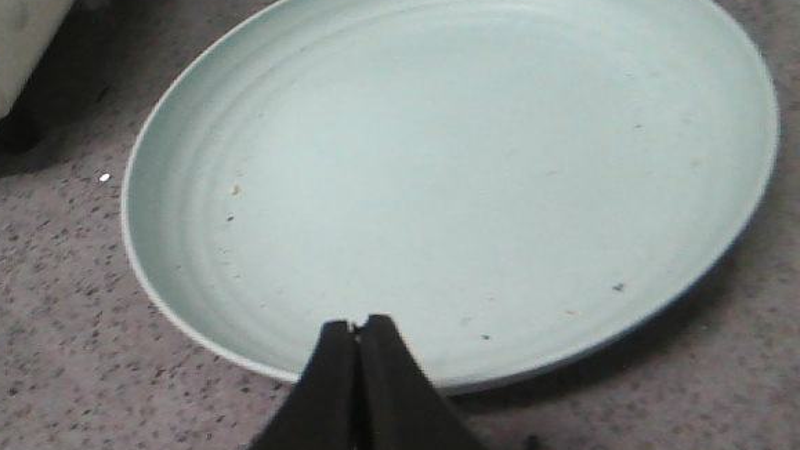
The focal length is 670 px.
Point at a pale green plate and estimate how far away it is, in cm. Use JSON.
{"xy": [469, 145], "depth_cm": 23.9}
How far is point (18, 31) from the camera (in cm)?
28.0
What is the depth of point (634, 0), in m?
0.245
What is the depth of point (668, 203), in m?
0.201
